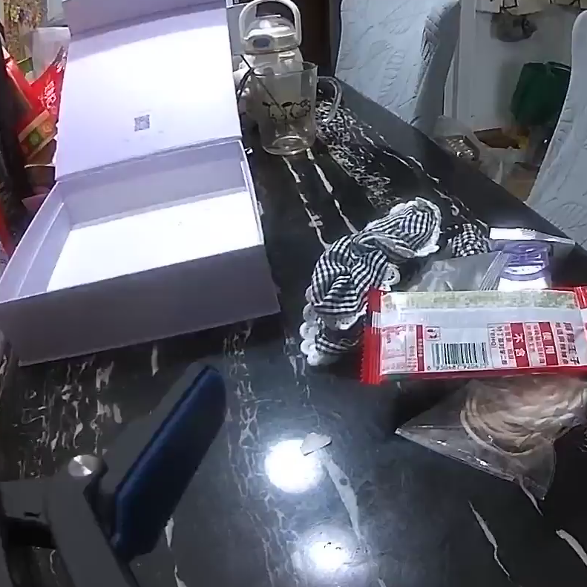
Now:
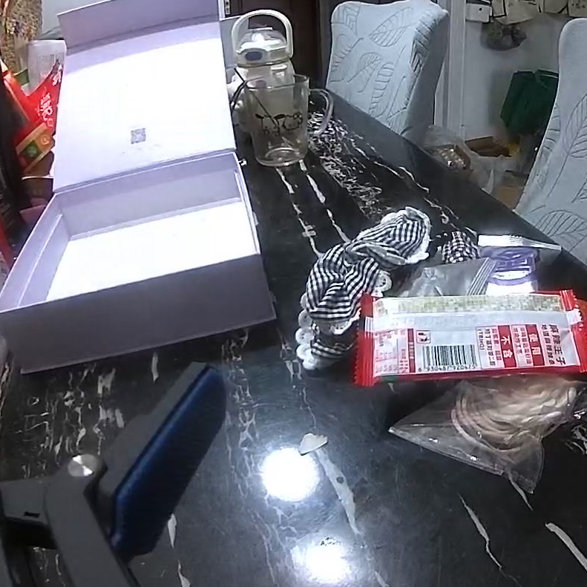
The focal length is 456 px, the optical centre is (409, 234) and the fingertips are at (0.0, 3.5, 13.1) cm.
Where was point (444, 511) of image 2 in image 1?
[451, 517]
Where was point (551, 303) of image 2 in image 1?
[565, 299]
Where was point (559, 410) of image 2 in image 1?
[573, 412]
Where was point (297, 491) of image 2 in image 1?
[299, 493]
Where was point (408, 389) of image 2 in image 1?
[416, 389]
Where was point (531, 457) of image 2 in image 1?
[543, 461]
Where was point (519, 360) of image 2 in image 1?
[531, 359]
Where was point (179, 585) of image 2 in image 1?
out of view
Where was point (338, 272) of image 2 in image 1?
[345, 265]
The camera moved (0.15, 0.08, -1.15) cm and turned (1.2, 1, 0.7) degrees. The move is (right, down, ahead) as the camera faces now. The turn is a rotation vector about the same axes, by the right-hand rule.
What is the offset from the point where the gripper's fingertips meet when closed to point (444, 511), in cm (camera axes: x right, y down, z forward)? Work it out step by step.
Match in image 1: (451, 517)
Lens distortion: too large to triangulate
Depth ~ 19.9 cm
Right of the camera ~ 1.8 cm
Down from the camera ~ 14.0 cm
Offset = (right, down, depth) - fingertips = (1.8, 14.0, 19.9) - (0.0, 3.5, 13.1) = (1.8, 10.5, 6.8) cm
Is that point where the fingertips would close? no
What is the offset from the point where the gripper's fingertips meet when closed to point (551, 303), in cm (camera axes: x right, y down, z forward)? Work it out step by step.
Match in image 1: (565, 299)
Lens distortion: small
Without the rotation = (565, 299) rotated by (-1.2, -1, -0.7) degrees = (557, 307)
Parallax in x = 557 - 551 = 6 px, too small to triangulate
Depth ~ 27.7 cm
Right of the camera ~ 9.0 cm
Down from the camera ~ 4.3 cm
Offset = (right, down, depth) - fingertips = (9.0, 4.3, 27.7) - (0.0, 3.5, 13.1) = (9.0, 0.8, 14.6) cm
Is that point where the fingertips would close? no
